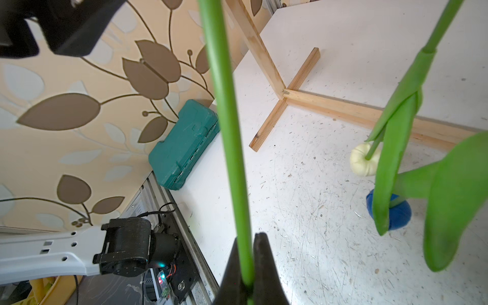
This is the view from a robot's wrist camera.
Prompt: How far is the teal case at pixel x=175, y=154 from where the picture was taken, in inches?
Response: 19.2 in

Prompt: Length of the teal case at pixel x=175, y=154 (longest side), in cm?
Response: 24.0 cm

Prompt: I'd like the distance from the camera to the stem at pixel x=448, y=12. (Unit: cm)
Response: 8.9 cm

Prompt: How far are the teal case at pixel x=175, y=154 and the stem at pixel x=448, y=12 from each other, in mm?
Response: 513 mm

